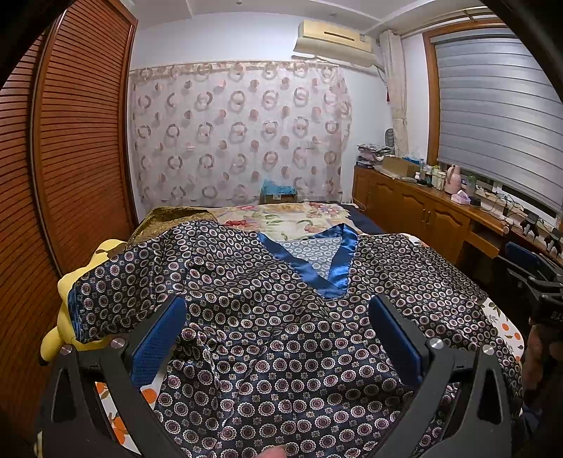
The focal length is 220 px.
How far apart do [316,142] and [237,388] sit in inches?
86.14

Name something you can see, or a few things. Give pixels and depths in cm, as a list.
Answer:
- patterned shirt (267,338): 24.0 cm
- bed (282,218): 124.2 cm

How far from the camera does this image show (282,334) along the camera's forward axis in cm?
23.6

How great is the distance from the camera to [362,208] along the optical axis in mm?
2145

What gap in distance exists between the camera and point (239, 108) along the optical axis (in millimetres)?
1766

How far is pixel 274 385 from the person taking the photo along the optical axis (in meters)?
0.17

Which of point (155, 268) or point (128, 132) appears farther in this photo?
point (128, 132)

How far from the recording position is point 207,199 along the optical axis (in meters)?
2.07

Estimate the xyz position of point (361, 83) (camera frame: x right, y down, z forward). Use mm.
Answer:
(917, -1687, 1786)

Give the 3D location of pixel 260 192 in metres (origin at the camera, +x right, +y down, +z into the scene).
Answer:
(-0.162, -0.464, 2.131)

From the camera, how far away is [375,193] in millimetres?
1906

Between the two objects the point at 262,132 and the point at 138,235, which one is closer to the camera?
the point at 138,235

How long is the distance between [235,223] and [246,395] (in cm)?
103.8

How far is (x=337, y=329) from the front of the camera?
247 millimetres

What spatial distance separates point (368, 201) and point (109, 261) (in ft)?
7.14

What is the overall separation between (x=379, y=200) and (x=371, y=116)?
3.264 ft

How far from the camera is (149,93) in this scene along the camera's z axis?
1525mm

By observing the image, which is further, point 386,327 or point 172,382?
point 172,382
